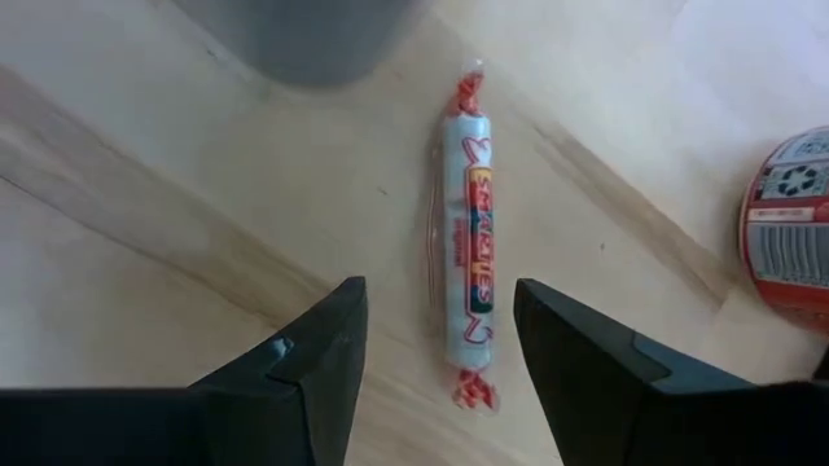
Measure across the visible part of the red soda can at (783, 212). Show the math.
Actual size ≈ 5.2 cm
Edges: (783, 143), (783, 311)
Apparent size = 311 - 143 = 168 px
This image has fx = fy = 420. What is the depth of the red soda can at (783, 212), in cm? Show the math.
Depth = focal length · actual size / apparent size = 420 · 5.2 / 168 = 13.0 cm
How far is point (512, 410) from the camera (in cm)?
12.0
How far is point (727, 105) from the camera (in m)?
0.135
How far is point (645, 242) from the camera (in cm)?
12.9
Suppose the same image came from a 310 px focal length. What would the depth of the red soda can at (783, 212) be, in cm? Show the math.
Depth = focal length · actual size / apparent size = 310 · 5.2 / 168 = 9.6 cm
